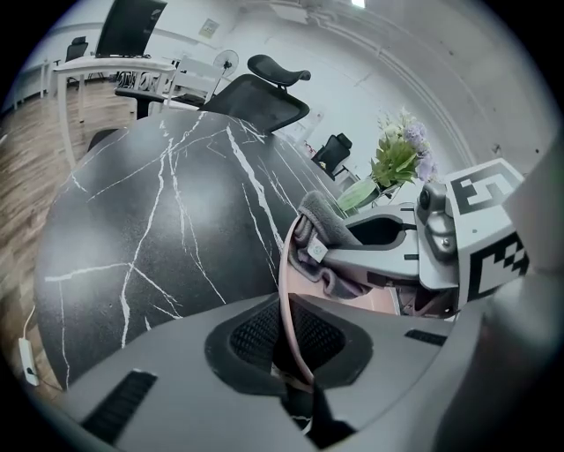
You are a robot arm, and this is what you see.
Depth to the spot at pixel (177, 186), please.
roughly 11.0 centimetres

Say the depth of the spot at pixel (182, 175).
roughly 12.0 centimetres

how far away is the spot at pixel (293, 201) from the camera in this shot
roughly 22.8 centimetres

Checking: how far is the spot at pixel (264, 132) from my camera right now?
roughly 39.5 centimetres

I'd like the distance from the camera to the spot at pixel (241, 184).
roughly 17.1 centimetres

